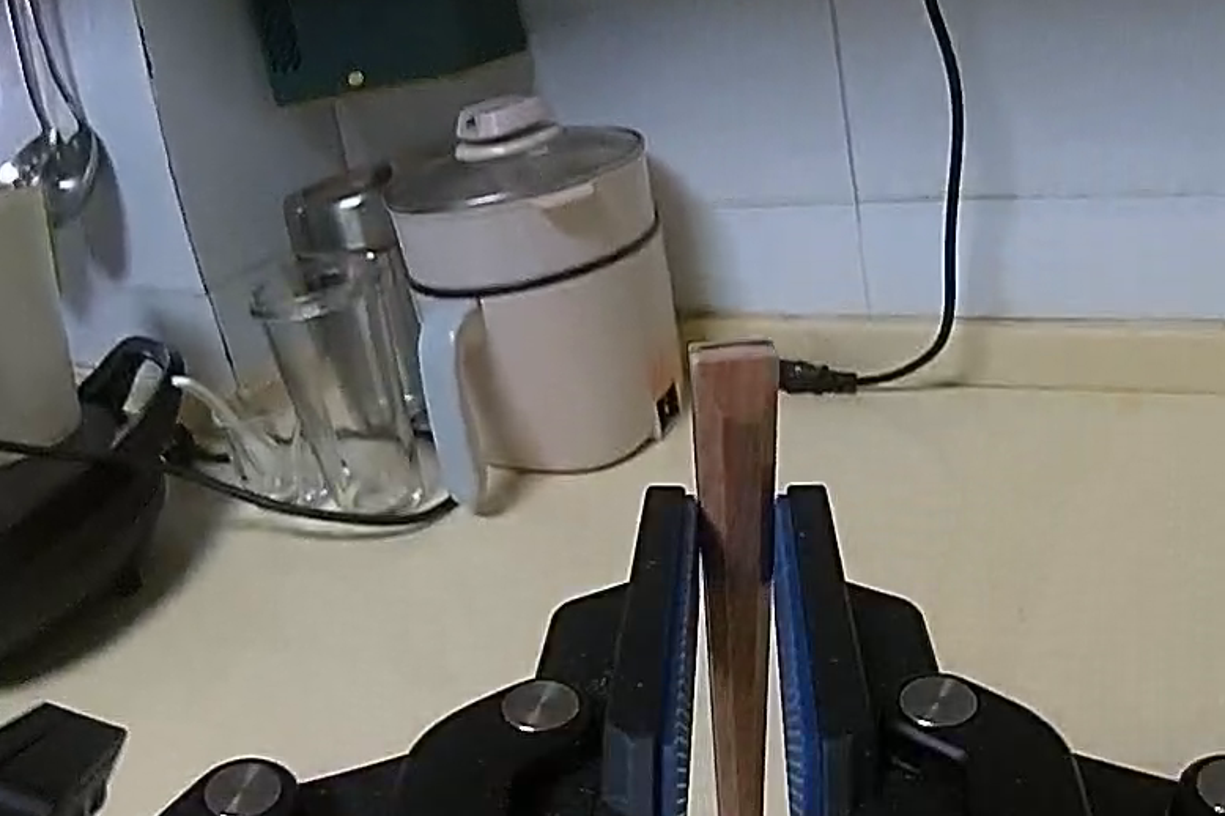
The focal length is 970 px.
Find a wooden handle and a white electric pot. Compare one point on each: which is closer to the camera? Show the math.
Wooden handle: at (732, 374), depth ≈ 11.0 cm
White electric pot: at (531, 238), depth ≈ 53.6 cm
Comparison: 11.0 < 53.6
Closer to the camera: wooden handle
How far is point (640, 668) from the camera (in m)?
0.085
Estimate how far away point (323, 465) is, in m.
0.585
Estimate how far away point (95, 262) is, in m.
0.738
